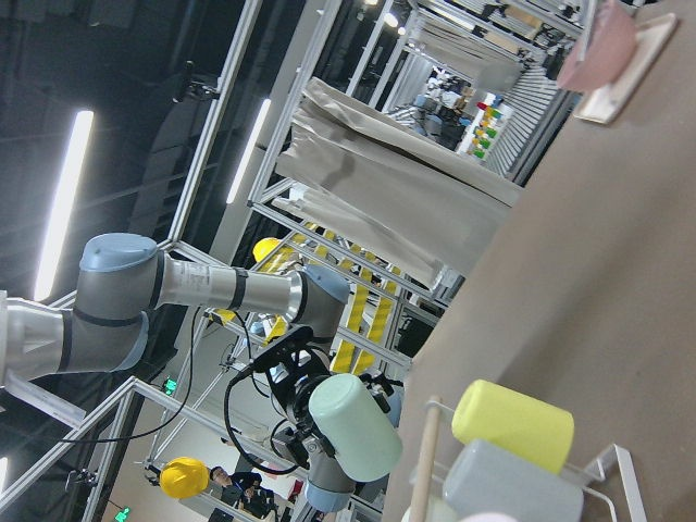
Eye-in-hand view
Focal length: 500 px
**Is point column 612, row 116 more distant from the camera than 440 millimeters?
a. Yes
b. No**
a.

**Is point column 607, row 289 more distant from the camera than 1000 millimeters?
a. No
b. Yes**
a.

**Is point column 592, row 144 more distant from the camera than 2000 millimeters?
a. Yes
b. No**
b.

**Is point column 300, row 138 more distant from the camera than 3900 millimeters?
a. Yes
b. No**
b.

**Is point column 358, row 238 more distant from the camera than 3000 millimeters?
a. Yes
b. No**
b.

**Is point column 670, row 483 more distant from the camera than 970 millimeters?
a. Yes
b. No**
b.

